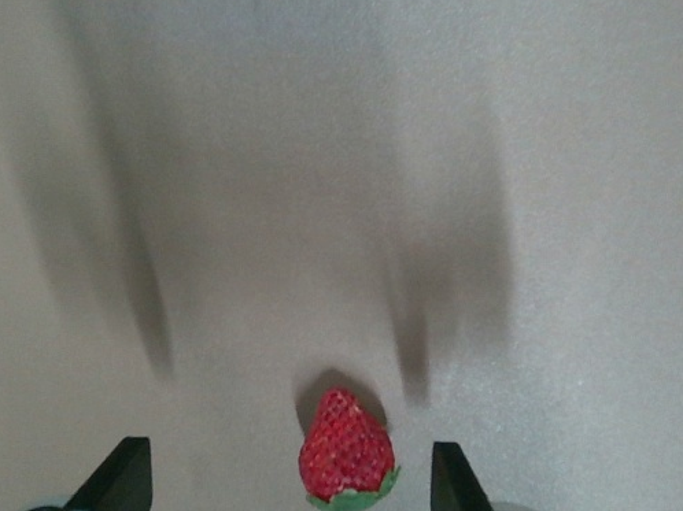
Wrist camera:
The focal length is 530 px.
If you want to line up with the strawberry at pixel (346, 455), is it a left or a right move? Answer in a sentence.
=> The strawberry at pixel (346, 455) lies to the gripper's right.
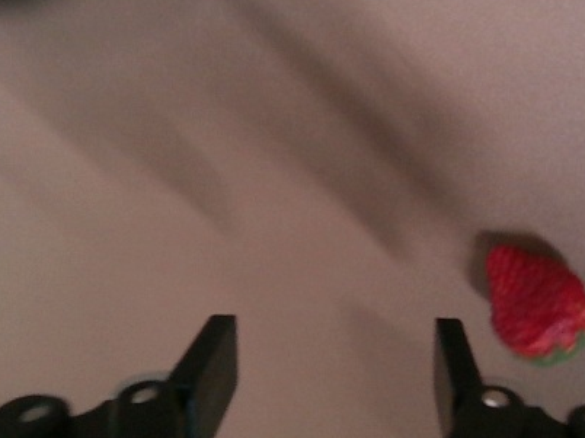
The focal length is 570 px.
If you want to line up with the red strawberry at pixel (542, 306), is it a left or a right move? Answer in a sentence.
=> The red strawberry at pixel (542, 306) lies to the gripper's right.
